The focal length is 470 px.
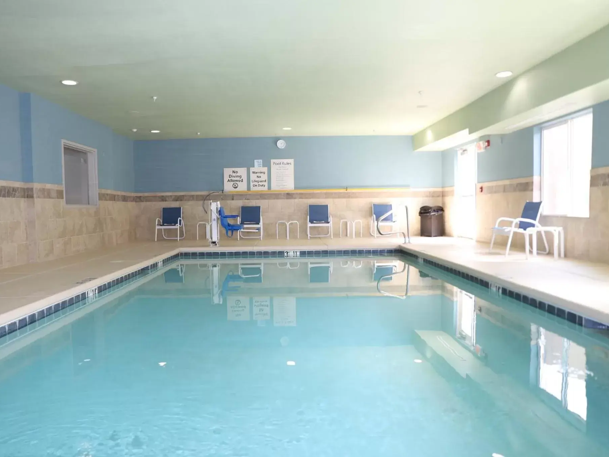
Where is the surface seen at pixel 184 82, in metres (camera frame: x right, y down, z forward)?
(-1.46, -1.77, 5.66)

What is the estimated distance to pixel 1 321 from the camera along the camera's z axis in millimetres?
3127

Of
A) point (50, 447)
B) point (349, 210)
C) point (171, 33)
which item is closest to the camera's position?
point (50, 447)

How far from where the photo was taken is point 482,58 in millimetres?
4964

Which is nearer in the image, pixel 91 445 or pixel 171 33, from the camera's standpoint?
pixel 91 445

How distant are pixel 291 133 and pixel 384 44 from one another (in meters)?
5.46

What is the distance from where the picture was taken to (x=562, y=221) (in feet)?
19.7

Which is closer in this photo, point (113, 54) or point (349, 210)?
point (113, 54)

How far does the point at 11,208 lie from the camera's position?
5.77 metres

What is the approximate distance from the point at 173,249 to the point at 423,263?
400 cm

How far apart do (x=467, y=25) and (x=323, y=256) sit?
459 centimetres

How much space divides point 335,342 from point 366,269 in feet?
10.9

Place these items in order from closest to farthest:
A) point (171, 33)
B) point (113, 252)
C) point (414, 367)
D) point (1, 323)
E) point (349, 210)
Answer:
point (414, 367) → point (1, 323) → point (171, 33) → point (113, 252) → point (349, 210)

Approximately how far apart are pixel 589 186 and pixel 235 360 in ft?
15.7

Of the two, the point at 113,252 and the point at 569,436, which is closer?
the point at 569,436

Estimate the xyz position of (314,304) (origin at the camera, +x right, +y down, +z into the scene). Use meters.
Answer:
(0.09, 0.69, 4.25)

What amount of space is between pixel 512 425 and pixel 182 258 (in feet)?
21.6

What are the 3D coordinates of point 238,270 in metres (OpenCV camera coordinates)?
(-0.90, 0.57, 6.43)

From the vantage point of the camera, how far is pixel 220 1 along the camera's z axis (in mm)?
3465

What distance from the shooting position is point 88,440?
1850 millimetres

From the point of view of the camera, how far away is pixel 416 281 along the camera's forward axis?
5.40 metres

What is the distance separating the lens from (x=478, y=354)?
2865mm

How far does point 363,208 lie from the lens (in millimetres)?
10238
